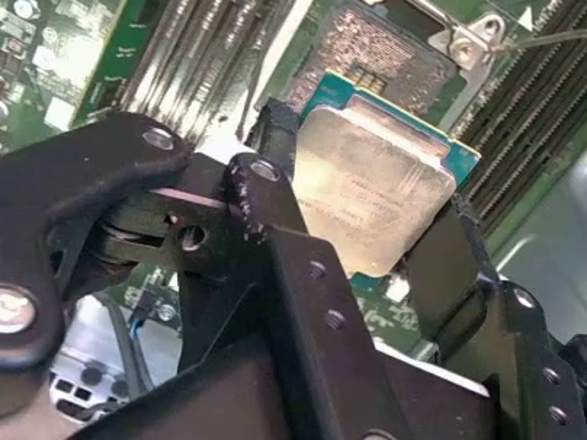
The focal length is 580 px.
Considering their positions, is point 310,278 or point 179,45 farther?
point 179,45

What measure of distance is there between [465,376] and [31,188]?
0.079 meters

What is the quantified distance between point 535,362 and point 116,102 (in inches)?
7.01

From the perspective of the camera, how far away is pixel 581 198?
0.221 metres

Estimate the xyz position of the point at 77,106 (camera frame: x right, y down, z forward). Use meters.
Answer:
(-0.071, -0.038, 0.194)

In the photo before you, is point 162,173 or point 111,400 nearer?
point 162,173

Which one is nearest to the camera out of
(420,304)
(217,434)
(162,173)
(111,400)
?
(217,434)

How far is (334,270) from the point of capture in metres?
0.088

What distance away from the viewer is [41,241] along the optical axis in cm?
7.2

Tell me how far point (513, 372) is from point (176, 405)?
0.054m

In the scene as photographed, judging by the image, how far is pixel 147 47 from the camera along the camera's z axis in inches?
8.40

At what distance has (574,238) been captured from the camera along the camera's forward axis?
0.702 feet

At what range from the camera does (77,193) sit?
0.082m

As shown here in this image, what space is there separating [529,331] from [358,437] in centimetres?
5.7

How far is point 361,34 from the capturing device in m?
0.210

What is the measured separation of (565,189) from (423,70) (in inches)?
3.11

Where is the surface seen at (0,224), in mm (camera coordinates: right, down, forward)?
(-35, 1, 71)

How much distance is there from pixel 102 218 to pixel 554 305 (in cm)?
17.0

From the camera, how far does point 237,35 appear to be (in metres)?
0.212

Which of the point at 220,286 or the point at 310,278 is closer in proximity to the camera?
the point at 310,278

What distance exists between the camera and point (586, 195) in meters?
0.220

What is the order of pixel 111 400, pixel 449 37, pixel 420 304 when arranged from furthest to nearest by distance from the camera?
pixel 111 400 → pixel 449 37 → pixel 420 304

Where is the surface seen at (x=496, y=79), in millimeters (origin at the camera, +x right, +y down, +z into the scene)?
(78, -54, 217)
